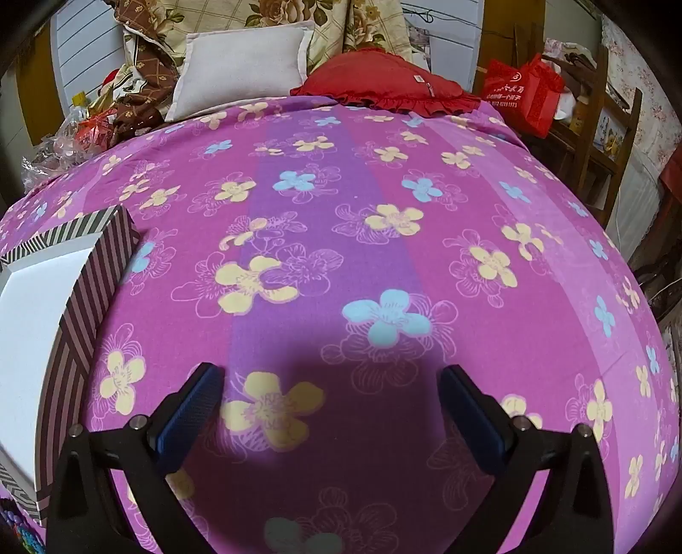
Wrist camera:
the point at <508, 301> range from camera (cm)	14
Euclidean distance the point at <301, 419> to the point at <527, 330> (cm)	14
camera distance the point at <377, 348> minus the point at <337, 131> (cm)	-17
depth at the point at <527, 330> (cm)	12
